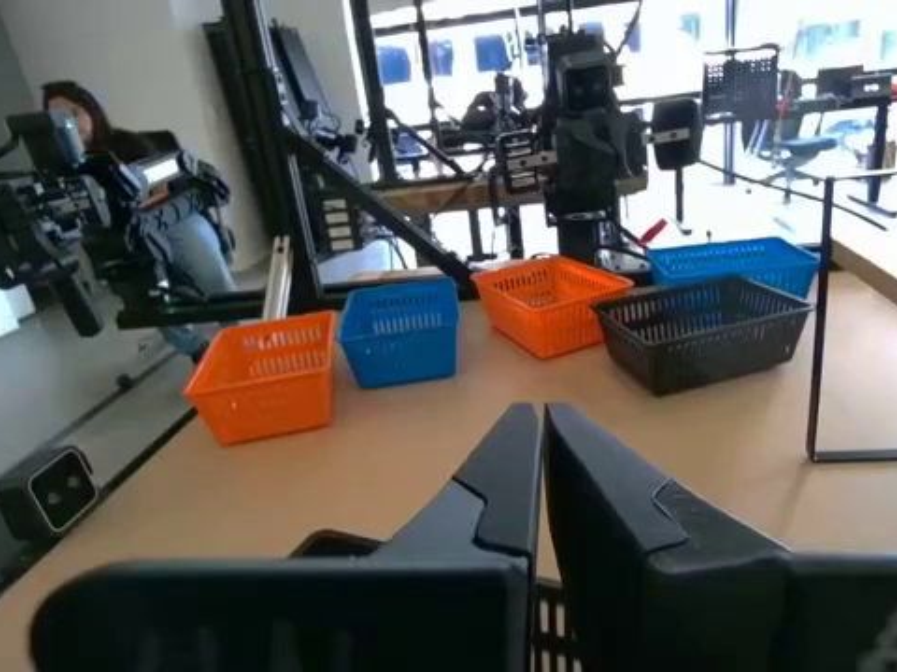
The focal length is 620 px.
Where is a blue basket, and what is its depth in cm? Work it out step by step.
Location: (404, 348)
Edges: (339, 343), (457, 325)
Size in the image = √((457 - 339)² + (343 - 325)²) = 119 px
Real size ≈ 10.4 cm
Distance = focal length × real size / size in the image = 620 × 10.4 / 119 = 54.2 cm
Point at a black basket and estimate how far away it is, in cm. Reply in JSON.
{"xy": [694, 335], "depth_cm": 47.2}
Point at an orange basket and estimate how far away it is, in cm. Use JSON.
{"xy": [561, 280], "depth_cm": 69.3}
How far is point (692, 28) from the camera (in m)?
3.394
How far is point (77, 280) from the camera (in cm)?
65.9
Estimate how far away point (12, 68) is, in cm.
306.2
